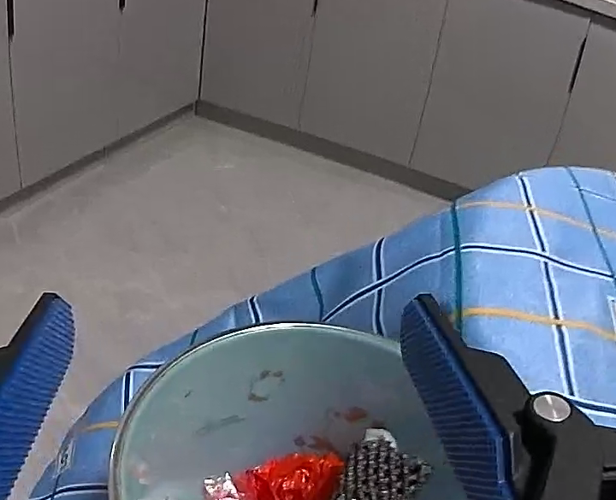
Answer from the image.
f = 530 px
what is distance of the surface at column 324, row 52 to the camera
Answer in feet. Tell me briefly.
5.2ft from the camera.
Compared with the surface at column 351, row 185, is the surface at column 85, row 211 farther from the camera? (yes/no)
no
Give me the depth of the surface at column 246, row 278. Answer in feet. Tell me briefly.
I'd estimate 4.2ft.
Please determine whether the surface at column 156, row 183 is closer to the camera than the surface at column 37, row 80. (yes/no)
no
dist the surface at column 324, row 52 to the surface at column 351, row 185 (feet)? Tell me briefly.
My estimate is 1.4ft.
Check: the surface at column 233, row 210 nearer than 10ft to camera? (yes/no)
yes
